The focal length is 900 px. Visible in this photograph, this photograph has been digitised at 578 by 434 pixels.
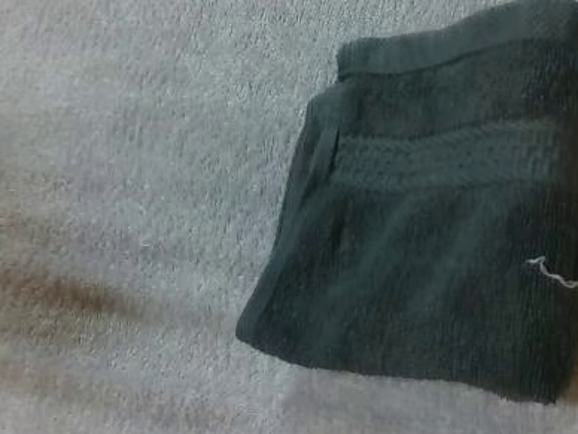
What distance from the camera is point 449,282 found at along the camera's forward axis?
0.336 m

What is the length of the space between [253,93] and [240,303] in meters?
0.101

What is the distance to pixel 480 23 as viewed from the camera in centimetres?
36.4

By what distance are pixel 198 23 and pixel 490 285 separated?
0.718ft

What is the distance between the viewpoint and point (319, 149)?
38.7 centimetres

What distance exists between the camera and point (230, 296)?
410mm

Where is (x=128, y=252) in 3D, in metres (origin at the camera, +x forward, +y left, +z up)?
(0.449, 0.077, -0.018)

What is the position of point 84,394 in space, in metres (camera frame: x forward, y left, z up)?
(0.440, 0.097, -0.084)

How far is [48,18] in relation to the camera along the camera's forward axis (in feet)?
1.715

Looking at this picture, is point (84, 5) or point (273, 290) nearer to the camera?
point (273, 290)

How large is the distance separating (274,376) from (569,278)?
0.441 ft

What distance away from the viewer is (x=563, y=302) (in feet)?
1.040

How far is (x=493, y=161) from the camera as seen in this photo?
1.116 feet

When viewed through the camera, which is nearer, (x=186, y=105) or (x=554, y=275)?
(x=554, y=275)

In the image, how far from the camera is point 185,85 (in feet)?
1.499

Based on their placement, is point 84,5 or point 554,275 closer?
point 554,275

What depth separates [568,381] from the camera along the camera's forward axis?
1.040ft

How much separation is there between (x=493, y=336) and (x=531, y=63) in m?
0.104

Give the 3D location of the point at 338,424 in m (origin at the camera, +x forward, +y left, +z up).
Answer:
(0.364, -0.020, -0.084)

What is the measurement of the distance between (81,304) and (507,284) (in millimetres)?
225

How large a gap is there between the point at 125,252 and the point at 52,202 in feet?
0.201
